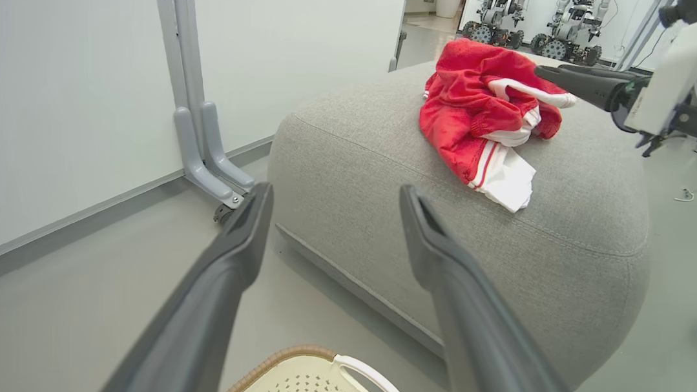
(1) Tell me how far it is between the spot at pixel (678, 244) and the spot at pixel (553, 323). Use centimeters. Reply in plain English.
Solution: approx 92.1 cm
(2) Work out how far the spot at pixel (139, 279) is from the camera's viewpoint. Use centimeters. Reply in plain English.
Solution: Close to 58.8 cm.
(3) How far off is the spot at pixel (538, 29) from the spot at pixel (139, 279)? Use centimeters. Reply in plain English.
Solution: Somewhere around 415.0 cm.
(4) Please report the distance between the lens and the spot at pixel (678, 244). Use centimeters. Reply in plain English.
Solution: 92.4 cm from the camera.
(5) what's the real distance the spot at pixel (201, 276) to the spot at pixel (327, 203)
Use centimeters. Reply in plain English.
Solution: Around 41.6 cm.
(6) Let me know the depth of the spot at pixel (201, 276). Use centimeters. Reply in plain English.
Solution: 6.7 cm from the camera.
